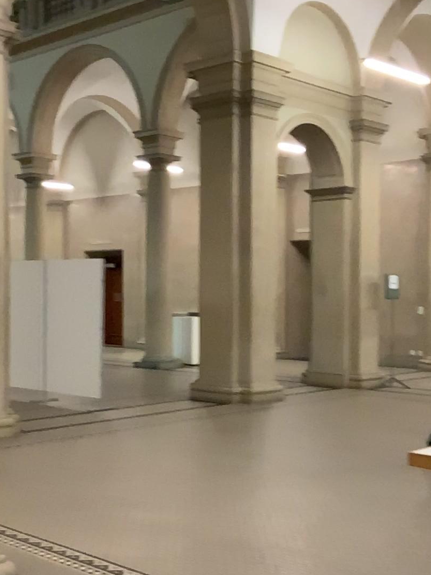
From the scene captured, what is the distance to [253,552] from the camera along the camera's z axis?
188 inches

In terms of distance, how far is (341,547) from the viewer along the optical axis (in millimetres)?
4835

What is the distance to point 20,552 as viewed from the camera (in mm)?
4628

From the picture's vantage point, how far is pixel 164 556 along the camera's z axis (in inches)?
183
